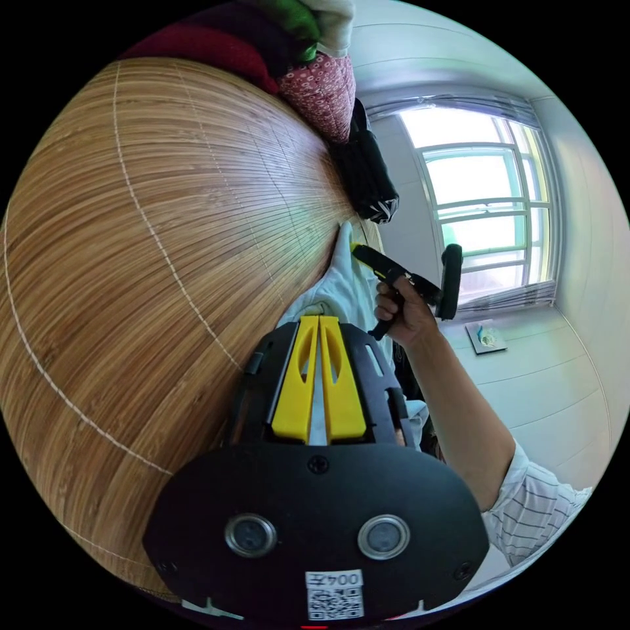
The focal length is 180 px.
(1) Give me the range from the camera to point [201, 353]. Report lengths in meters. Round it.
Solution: 0.08 meters
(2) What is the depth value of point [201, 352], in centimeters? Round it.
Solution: 8 centimeters
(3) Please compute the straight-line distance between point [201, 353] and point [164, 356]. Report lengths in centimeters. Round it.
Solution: 2 centimeters
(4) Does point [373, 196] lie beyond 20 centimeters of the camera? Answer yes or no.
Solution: yes
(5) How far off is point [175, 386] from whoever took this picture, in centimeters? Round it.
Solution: 7 centimeters
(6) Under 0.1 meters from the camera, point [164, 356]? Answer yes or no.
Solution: yes
